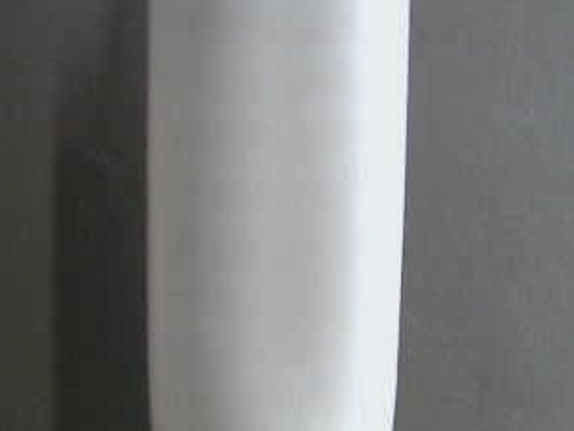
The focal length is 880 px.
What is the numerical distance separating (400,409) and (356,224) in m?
0.088

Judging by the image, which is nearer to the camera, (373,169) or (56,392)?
(373,169)

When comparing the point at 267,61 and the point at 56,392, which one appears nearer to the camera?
the point at 267,61

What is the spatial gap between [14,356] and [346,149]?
4.09 inches

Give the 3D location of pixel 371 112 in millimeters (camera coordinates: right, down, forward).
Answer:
(12, -15, 131)

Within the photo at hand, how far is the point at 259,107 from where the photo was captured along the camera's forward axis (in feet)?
0.411

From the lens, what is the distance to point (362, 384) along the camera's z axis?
123 mm

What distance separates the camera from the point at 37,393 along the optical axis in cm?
19.2

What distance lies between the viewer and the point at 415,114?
0.210 metres

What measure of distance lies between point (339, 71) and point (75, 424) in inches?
4.24

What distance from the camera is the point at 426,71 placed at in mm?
212

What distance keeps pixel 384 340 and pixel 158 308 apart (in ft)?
0.109

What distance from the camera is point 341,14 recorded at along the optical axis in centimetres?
13.0

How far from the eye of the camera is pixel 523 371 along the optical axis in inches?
8.10

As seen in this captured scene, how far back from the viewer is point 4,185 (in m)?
0.197

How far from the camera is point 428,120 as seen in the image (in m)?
0.210

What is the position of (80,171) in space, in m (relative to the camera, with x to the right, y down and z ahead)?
(-0.047, -0.010, 0.199)

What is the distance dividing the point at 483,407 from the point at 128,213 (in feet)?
0.303

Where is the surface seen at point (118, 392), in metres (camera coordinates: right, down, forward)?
(-0.038, 0.040, 0.194)

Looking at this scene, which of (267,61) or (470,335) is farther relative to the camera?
(470,335)
